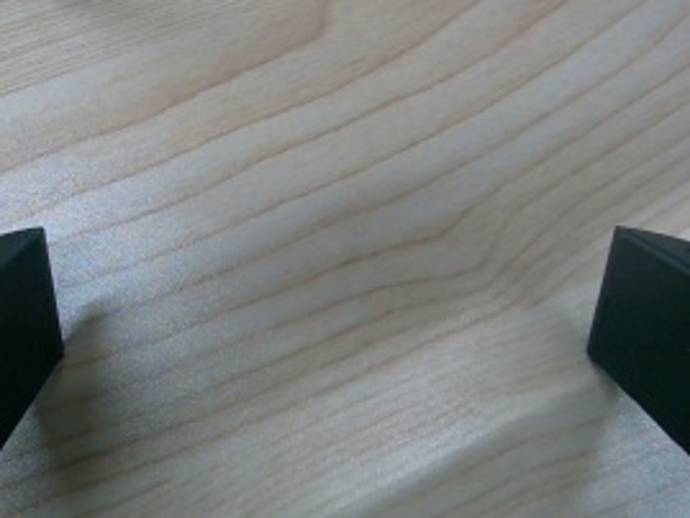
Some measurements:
Work out how far pixel (498, 242) is from the camera's viewpoint. Report lengths in meters. Roughly is fine.
0.15

Work out how far pixel (555, 160) is from the camera's viewpoint. Report lengths in meters. Roughly is fine.
0.16

Work out how far pixel (191, 60) is from the camera's viewpoint. Report lengths in meters. Roughly is fine.
0.16

Work out how far pixel (75, 16) is from the camera's viewpoint. Report lengths in meters. Roughly is fine.
0.16

Work out how far pixel (411, 183) is from the camera's viewpoint. Report lengths in meters. Roughly is fine.
0.15

Work out how far pixel (224, 491) is from the camera's viewpoint. Report lengths in meters. Roughly is fine.
0.12

What's the depth to pixel (191, 493) in meters? Roughly is fine.
0.12

